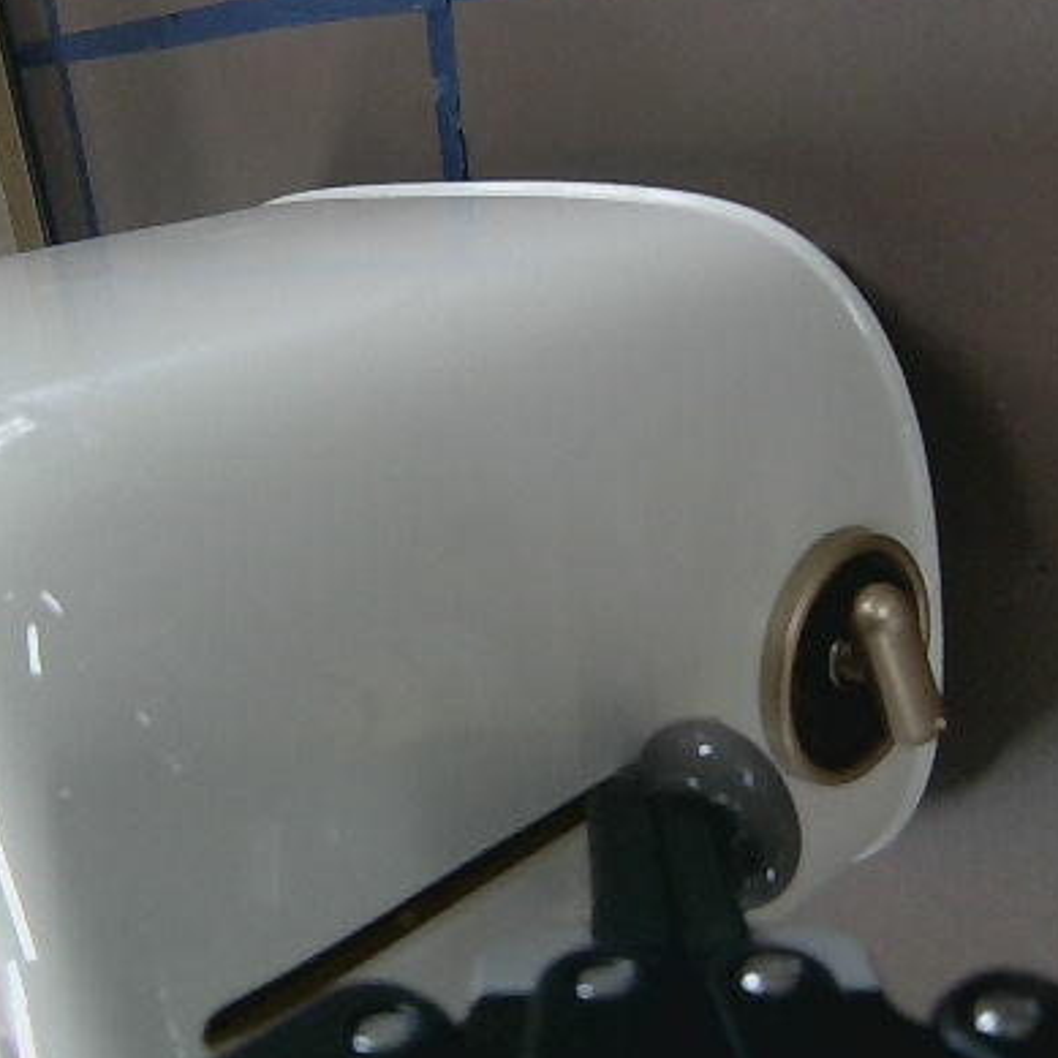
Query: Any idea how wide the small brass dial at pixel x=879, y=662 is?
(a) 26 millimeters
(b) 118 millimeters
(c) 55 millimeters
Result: a
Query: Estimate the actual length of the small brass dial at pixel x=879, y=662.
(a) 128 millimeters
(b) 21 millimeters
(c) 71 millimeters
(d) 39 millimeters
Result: d
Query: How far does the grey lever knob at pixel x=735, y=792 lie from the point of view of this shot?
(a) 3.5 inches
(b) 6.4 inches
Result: b
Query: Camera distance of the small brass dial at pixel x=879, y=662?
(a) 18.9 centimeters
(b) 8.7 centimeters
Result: a
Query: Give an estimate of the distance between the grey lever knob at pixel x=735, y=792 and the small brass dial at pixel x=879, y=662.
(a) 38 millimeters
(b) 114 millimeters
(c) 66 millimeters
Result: a
